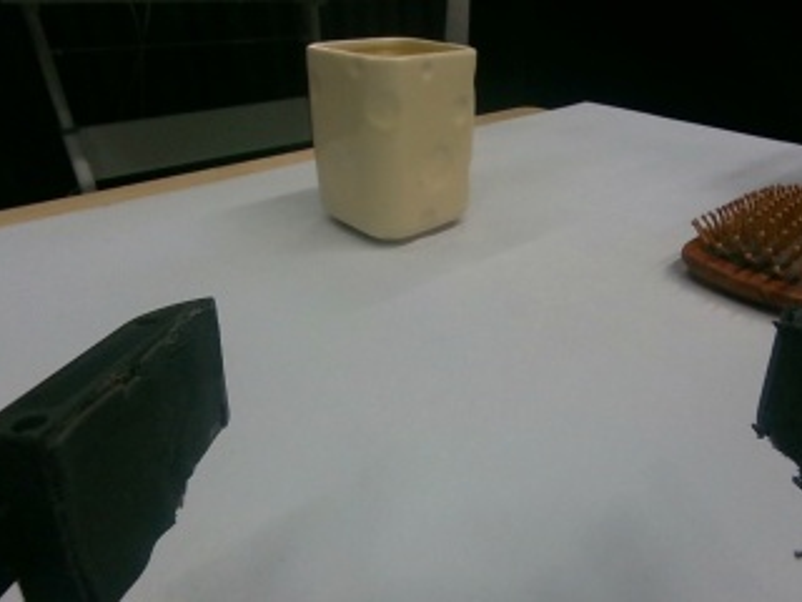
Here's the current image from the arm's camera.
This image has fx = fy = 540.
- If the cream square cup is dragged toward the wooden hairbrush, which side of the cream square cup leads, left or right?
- Right
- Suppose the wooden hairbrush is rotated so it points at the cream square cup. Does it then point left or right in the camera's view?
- Left
